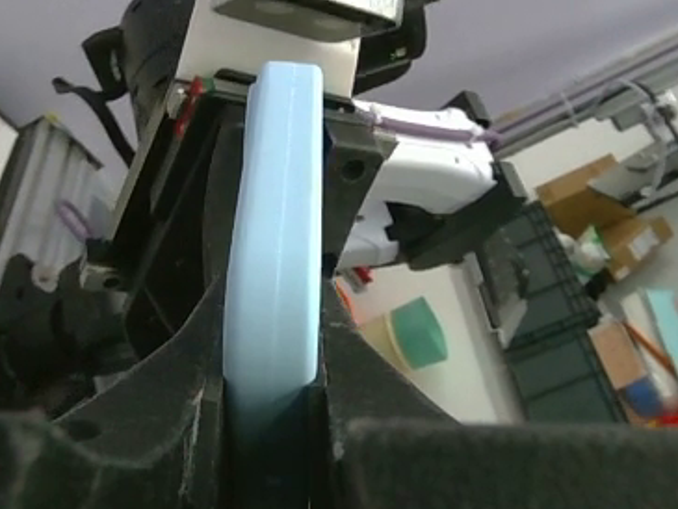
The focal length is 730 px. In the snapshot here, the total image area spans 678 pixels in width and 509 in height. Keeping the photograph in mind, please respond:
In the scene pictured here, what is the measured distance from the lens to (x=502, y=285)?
0.88 metres

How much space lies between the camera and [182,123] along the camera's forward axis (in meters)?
0.21

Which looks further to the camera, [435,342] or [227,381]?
[435,342]

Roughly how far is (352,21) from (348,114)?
42 mm

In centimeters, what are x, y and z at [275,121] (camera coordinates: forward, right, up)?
(12.0, -1.1, 2.2)

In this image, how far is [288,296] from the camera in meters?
0.10

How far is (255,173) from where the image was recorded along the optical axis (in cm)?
11.4

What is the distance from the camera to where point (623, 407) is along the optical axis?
2.49m

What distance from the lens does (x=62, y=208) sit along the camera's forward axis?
747 mm

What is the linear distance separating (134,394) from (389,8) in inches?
5.30

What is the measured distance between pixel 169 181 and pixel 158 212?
13 mm

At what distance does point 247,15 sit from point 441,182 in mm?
303

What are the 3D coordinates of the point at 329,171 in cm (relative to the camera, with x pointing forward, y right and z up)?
(22.3, -0.3, 2.6)

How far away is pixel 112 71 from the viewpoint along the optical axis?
0.30 metres

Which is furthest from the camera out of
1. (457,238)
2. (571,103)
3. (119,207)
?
(571,103)

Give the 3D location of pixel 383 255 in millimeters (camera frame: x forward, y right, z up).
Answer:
(562, 34, 0)

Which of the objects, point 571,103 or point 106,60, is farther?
point 571,103

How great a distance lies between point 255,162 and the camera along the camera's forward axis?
0.378ft

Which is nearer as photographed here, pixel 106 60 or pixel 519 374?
pixel 106 60

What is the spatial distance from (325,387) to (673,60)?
81.7cm

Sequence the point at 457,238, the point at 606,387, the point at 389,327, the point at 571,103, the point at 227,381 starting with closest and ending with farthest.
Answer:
the point at 227,381
the point at 457,238
the point at 571,103
the point at 606,387
the point at 389,327

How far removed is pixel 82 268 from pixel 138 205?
3.5 centimetres

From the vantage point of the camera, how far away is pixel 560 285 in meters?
2.72
